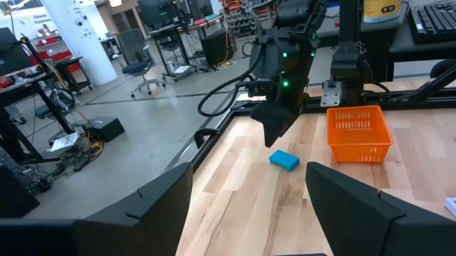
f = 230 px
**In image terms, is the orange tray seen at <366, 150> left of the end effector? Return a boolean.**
false

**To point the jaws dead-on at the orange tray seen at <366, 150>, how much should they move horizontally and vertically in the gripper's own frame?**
25.4 cm to the right, 13.3 cm down

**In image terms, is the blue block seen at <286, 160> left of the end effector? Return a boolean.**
false

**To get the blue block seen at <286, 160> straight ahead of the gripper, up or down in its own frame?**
down

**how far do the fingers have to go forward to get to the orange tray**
approx. 30.9 cm

